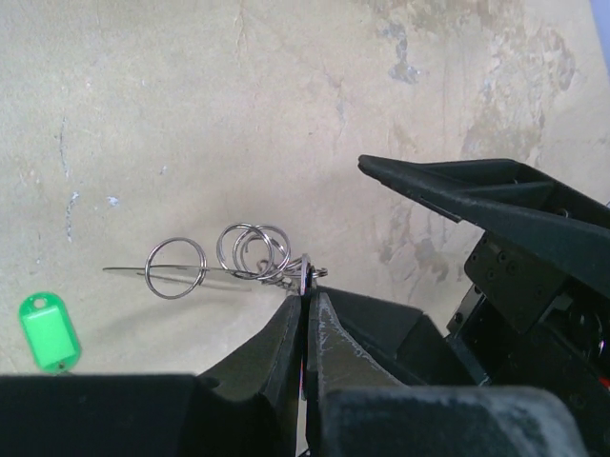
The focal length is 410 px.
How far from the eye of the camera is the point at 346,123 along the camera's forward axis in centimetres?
34.4

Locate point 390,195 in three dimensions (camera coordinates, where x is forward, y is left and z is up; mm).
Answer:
(362, -76, 29)

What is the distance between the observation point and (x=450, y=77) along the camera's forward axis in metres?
0.400

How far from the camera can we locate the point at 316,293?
14.3 centimetres

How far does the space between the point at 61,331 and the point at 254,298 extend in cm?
12.1

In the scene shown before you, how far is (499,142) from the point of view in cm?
43.0

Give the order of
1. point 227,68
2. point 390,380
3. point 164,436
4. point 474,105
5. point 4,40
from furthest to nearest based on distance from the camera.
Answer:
point 474,105 > point 227,68 > point 4,40 > point 390,380 > point 164,436

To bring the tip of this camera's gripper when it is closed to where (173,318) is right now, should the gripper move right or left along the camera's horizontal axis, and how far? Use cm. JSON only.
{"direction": "left", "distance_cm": 8.9}

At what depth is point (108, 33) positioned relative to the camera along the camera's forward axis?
0.881ft

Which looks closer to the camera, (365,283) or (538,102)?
(365,283)

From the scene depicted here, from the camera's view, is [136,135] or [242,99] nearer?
[136,135]

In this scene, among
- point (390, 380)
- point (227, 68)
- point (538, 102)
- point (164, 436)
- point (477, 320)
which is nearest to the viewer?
point (164, 436)

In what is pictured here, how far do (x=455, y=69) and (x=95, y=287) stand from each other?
14.59 inches

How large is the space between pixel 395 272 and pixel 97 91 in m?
0.264

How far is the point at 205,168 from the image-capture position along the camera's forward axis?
293 millimetres

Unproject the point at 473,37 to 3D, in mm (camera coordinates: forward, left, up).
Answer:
(416, -175, 199)

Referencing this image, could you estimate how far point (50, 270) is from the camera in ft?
0.823

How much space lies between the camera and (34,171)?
0.818ft

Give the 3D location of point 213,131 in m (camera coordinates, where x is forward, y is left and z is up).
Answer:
(0.296, 0.065, 0.069)

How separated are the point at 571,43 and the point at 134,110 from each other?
52.2 centimetres

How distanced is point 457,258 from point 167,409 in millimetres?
400

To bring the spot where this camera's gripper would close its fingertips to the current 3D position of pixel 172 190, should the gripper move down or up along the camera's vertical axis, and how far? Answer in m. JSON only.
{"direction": "up", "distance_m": 0.052}

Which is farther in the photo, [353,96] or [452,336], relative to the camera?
[353,96]

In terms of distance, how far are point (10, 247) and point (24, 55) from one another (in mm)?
112

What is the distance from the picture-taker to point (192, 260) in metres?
0.287

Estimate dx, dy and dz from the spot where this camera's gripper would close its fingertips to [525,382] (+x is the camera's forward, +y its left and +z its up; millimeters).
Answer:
(10, -88, -36)

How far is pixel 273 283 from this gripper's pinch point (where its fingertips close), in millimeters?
163
